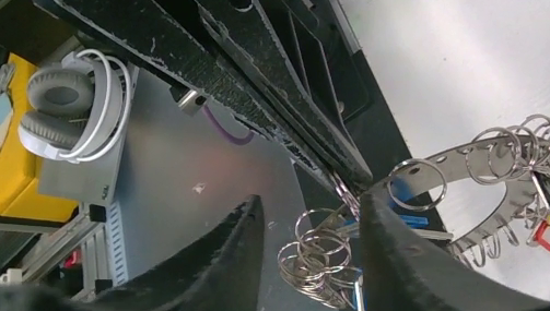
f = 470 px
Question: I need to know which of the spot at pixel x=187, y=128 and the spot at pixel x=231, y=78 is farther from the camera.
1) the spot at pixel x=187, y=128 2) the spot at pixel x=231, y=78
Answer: 1)

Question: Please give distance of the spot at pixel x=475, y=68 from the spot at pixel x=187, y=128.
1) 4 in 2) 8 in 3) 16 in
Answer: 3)

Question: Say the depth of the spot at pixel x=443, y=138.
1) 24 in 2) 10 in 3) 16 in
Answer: 3)

